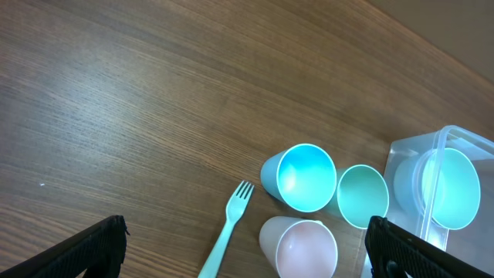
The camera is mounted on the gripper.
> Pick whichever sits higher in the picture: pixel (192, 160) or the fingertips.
pixel (192, 160)
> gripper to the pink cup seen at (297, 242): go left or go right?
right
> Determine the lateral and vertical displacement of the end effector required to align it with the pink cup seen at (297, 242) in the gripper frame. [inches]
2.3 inches to the right, 6.4 inches down
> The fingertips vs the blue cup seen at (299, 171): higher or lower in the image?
lower
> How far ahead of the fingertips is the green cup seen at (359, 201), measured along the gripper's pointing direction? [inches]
about 7.6 inches
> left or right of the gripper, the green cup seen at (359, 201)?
right
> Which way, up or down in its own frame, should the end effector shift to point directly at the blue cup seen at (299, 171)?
down
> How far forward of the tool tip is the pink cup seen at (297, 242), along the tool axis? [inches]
about 5.5 inches
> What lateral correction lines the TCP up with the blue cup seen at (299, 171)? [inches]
2.8 inches to the right
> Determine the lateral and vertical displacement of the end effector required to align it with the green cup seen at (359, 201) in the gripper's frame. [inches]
5.9 inches to the right, 5.9 inches down
